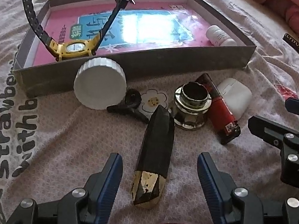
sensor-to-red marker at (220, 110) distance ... 17 cm
